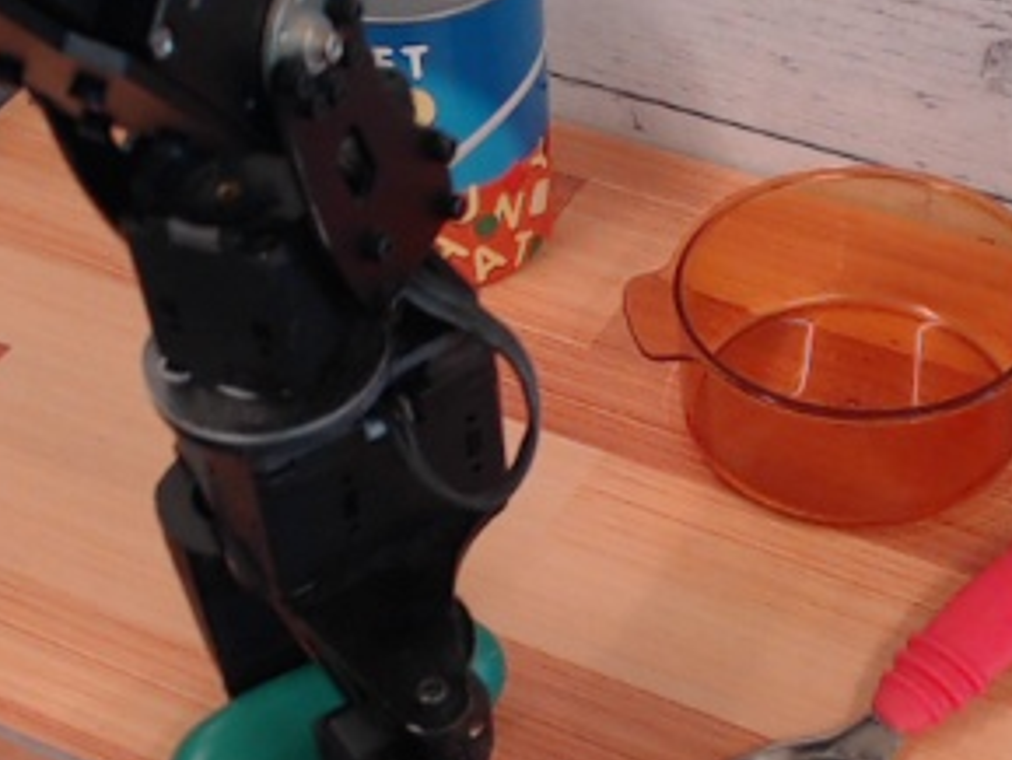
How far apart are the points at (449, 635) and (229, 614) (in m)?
0.08
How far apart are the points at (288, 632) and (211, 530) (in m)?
0.04
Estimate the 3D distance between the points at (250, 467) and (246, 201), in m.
0.05
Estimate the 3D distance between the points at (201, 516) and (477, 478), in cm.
6.3
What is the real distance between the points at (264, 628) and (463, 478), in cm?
8.0
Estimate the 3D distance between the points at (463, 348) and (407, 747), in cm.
7.0
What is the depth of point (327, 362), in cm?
33.6
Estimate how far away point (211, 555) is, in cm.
40.5
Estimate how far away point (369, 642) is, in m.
0.36
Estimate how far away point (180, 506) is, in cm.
40.2
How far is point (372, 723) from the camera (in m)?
0.36
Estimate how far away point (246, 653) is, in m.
0.43
